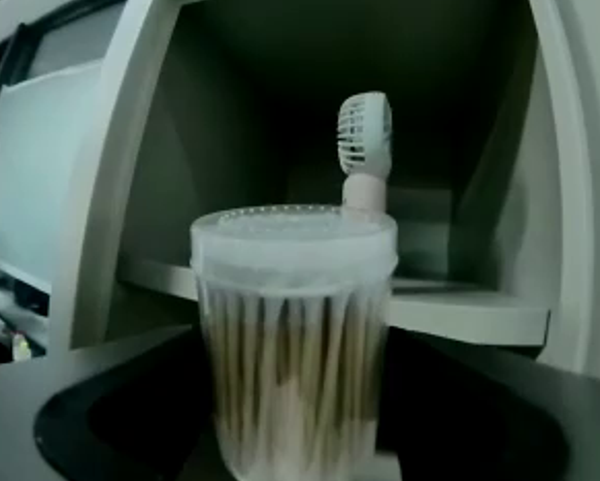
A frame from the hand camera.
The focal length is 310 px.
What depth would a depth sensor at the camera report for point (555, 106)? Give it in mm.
The range from the camera to point (555, 106) is 98 millimeters.
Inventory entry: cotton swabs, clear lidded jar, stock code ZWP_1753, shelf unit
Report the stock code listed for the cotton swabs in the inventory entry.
The stock code listed for the cotton swabs is ZWP_1753.
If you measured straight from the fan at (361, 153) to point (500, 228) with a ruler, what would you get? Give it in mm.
The real-world distance between the fan at (361, 153) and point (500, 228) is approximately 151 millimeters.
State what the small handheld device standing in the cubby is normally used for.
Blowing air to cool someone
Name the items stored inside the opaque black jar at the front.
The jar is clear; it holds cotton swabs
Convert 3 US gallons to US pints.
Three US gallons equal 24 US pints.
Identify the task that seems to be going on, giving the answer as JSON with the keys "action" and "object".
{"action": "gripping or moving", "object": "clear container of cotton swabs"}
